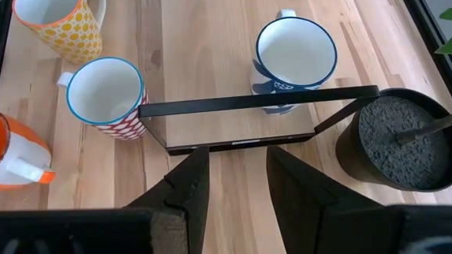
In this image, the orange-rimmed mug at (x=2, y=164) sits on the gripper's left.
The up/down move of the end effector in its own frame that lines it up with the orange-rimmed mug at (x=2, y=164) is 8.6 centimeters down.
To be level with the blue-patterned white mug at (x=295, y=59), the gripper must still advance 18.8 centimeters.
Projected onto the approach axis, the distance from the fingertips to the orange-rimmed mug at (x=2, y=164) comes to 13.0 centimeters.
Lining the jaws up with the blue-patterned white mug at (x=295, y=59) requires a translation of 7.7 centimeters right and 1.2 centimeters up.
